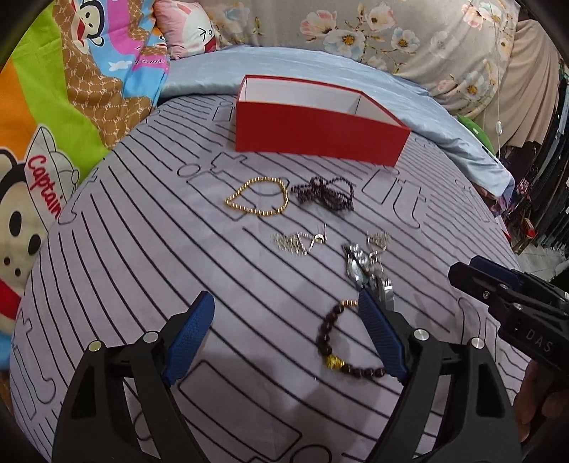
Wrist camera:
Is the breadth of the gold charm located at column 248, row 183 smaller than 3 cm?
no
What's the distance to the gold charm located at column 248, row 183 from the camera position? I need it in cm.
21.2
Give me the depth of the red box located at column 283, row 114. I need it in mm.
218
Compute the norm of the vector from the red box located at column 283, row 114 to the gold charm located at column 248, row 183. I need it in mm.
89
